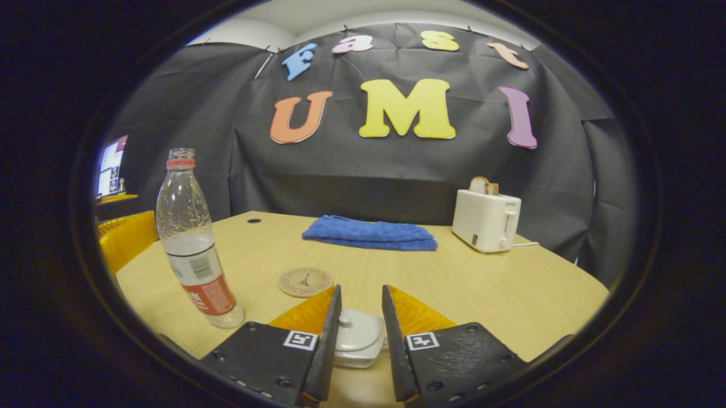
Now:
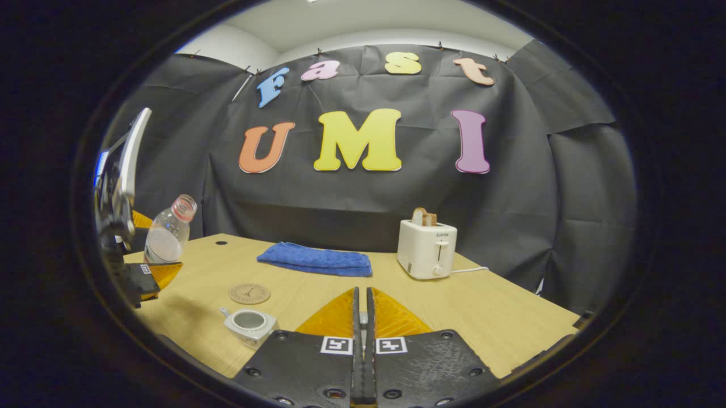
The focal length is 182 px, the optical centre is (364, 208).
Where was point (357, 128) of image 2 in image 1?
[405, 95]
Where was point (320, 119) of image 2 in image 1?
[362, 86]
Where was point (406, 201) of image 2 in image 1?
[461, 170]
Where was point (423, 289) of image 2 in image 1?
[489, 263]
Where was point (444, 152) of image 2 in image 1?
[497, 123]
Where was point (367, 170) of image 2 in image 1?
[419, 137]
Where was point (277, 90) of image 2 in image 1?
[306, 64]
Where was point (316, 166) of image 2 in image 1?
[362, 133]
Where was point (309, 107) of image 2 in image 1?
[347, 77]
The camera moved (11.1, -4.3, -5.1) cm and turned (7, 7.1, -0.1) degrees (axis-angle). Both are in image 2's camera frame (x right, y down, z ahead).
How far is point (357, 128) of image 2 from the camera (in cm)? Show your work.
Same point in image 1: (405, 95)
Lens distortion: too large to triangulate
Estimated depth ≈ 67.5 cm
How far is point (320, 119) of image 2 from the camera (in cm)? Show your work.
Same point in image 1: (362, 86)
Lens distortion: too large to triangulate
Estimated depth ≈ 70.0 cm
